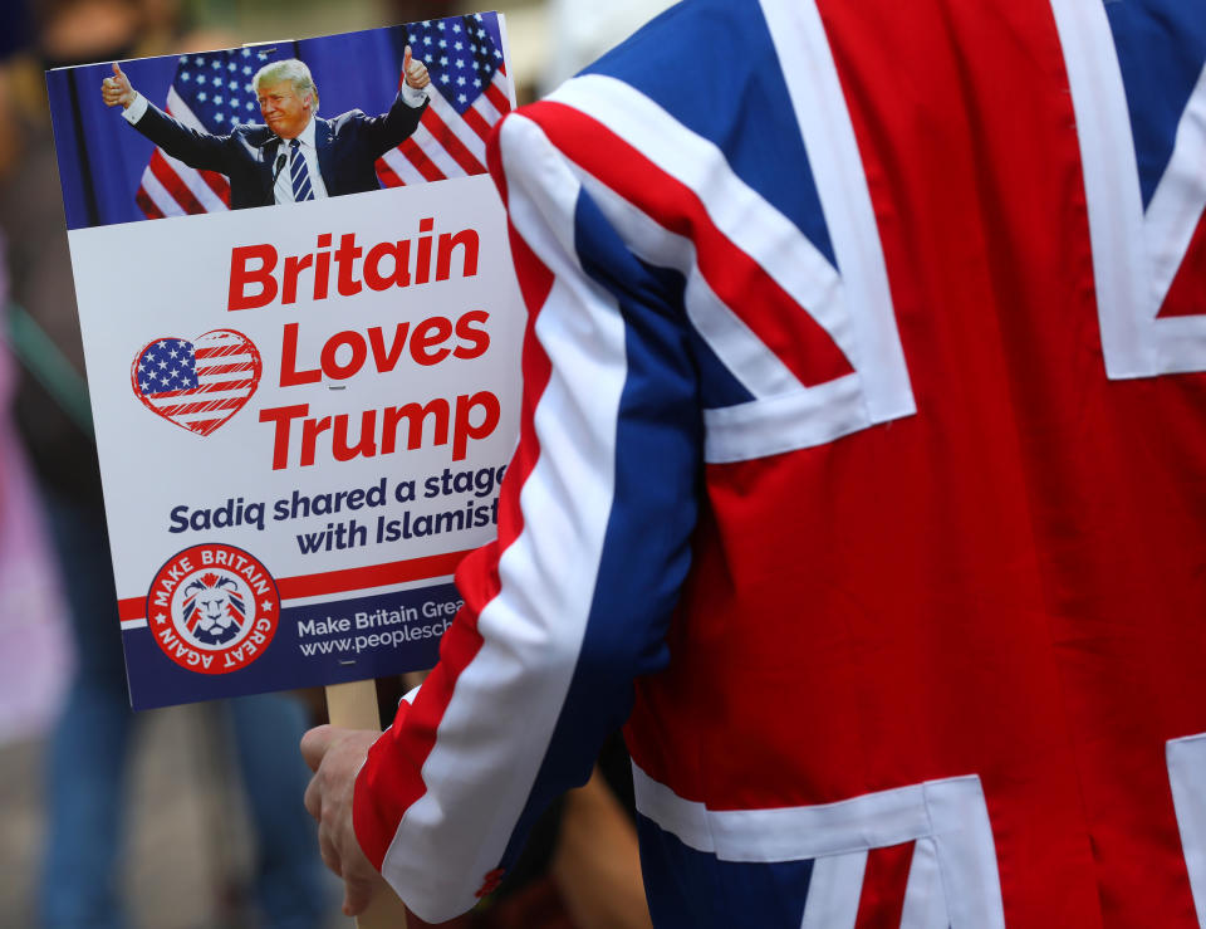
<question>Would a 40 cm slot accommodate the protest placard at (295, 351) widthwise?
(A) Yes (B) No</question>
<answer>(A) Yes</answer>
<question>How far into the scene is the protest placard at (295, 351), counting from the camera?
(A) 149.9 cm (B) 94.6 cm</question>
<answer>(A) 149.9 cm</answer>
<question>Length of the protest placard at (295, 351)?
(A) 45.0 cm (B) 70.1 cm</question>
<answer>(A) 45.0 cm</answer>
